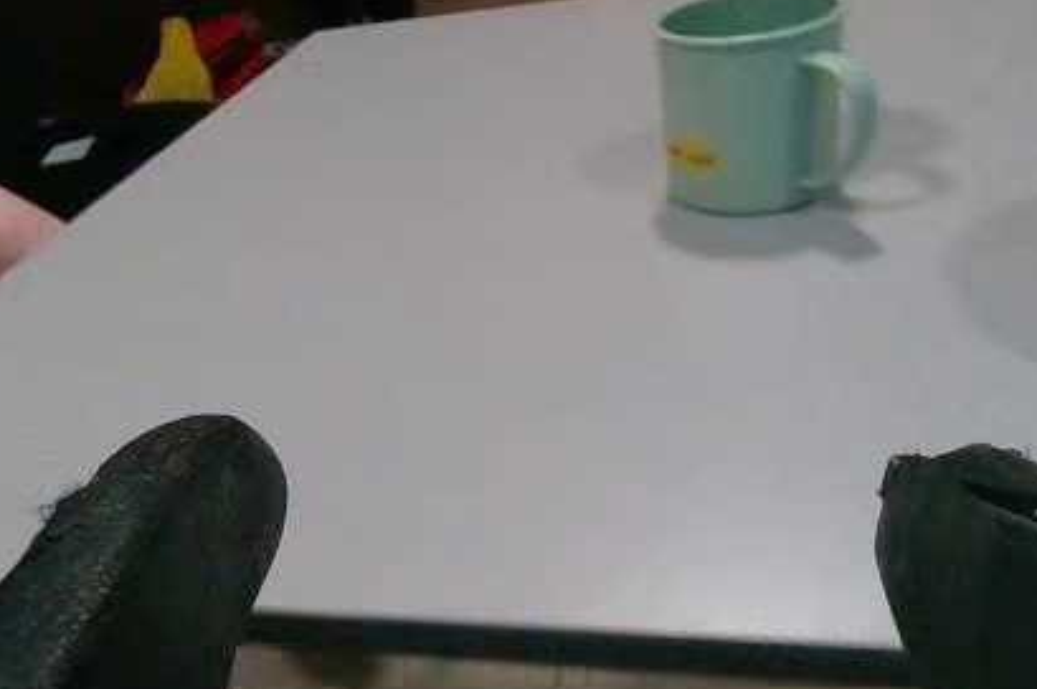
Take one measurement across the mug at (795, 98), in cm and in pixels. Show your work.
Actual span ~ 8.5 cm
Opposite edges: (663, 109), (873, 93)
Span in pixels = sqrt((873 - 663)**2 + (109 - 93)**2) = 211 px
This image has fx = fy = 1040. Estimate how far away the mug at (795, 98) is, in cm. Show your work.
Distance from the camera = focal length * actual span / span in pixels = 1040 * 8.5 / 211 = 41.9 cm
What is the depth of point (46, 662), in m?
0.061
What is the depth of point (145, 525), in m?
0.073
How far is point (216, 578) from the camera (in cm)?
8.4
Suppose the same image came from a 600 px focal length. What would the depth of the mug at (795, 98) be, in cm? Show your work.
Distance from the camera = focal length * actual span / span in pixels = 600 * 8.5 / 211 = 24.2 cm
